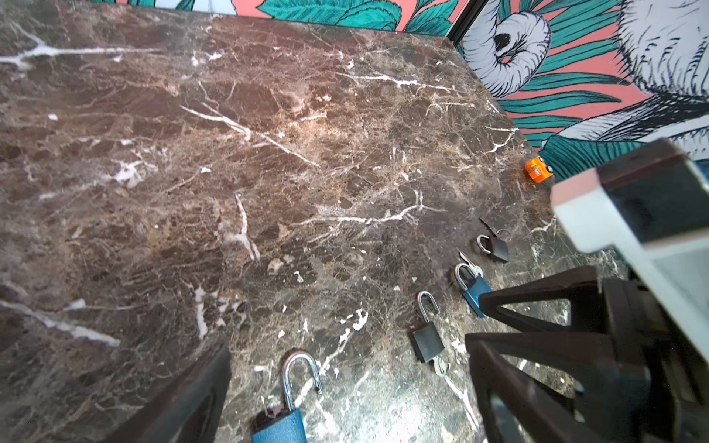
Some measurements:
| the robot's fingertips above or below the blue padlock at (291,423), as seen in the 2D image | above |
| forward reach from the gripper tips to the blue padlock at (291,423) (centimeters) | 4.2 |
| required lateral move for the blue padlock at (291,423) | left |
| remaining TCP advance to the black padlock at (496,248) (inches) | 9.2 |
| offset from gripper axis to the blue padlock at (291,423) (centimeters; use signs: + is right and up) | (-4.1, -13.2) |
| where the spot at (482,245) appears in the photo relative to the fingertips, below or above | above |
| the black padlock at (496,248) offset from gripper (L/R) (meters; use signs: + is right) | 0.217 |
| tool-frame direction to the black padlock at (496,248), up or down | down |
